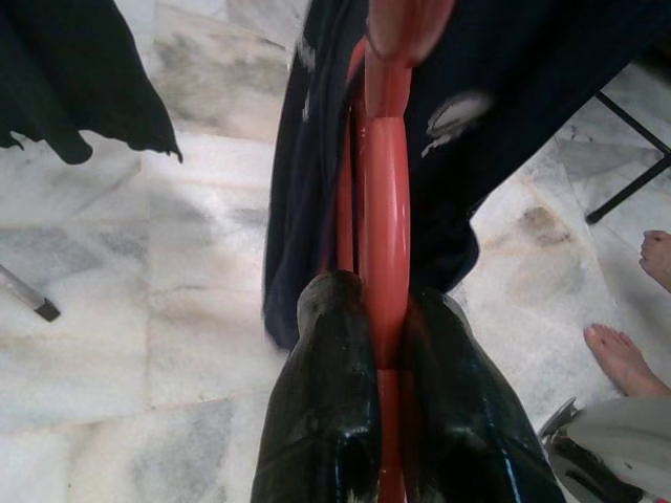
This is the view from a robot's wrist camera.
Q1. The spot at (x=124, y=38) is less than 100 cm from camera, true?
A1. Yes.

Q2. Is the spot at (x=186, y=22) more remote from the camera than the spot at (x=365, y=167)?
A2. Yes.

Q3. Camera-to-spot at (x=62, y=214) range? Tell me briefly.
A3. About 77.6 cm.

Q4. What distance is the spot at (x=28, y=408) from the camera at? Answer in a sentence.
A4. I'd say 64.1 cm.

Q5. If I'm looking through this camera, how far away is the spot at (x=275, y=66)? Answer in a sentence.
A5. Its depth is about 96.7 cm.

Q6. If you measured straight from the spot at (x=385, y=438) to the spot at (x=275, y=66) with a ruler, what would you get? Tell me briefly.
A6. Roughly 101.2 cm.

Q7. Work out how far the spot at (x=385, y=438) is from the camera's viewpoint. Answer in a sentence.
A7. The depth is 7.6 cm.

